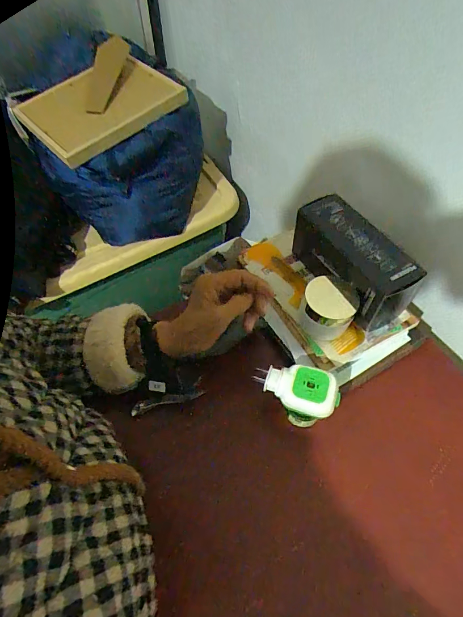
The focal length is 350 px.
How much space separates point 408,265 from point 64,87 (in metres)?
0.854

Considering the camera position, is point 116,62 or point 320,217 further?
point 116,62

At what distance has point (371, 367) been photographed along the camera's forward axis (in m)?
0.460

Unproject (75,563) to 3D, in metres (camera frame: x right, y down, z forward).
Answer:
(-0.096, 0.158, 0.216)

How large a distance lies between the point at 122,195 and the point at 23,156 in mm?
227

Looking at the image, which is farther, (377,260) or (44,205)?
(44,205)

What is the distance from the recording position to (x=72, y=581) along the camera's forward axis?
209mm

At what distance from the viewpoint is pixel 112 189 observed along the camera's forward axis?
725mm

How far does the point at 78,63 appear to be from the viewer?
0.770 m

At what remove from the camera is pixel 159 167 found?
703 mm

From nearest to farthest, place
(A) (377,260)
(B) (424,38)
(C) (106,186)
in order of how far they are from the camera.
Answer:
(B) (424,38), (A) (377,260), (C) (106,186)

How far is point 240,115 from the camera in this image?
837 millimetres

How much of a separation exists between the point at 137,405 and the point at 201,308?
0.151 metres

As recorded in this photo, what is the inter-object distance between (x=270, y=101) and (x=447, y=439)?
0.714 metres

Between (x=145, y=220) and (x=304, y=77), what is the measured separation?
1.363 ft

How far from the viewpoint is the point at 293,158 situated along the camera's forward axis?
0.902 meters

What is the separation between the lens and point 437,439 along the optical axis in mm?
429

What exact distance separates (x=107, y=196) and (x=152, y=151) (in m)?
0.138

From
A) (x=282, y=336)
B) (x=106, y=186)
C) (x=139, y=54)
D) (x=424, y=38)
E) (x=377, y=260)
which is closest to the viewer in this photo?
(x=424, y=38)

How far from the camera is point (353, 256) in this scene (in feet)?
1.452

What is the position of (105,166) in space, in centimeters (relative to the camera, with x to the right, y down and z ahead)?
(-25.0, -28.1, 69.1)

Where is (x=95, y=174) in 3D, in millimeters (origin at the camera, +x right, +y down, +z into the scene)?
(-276, -272, 711)
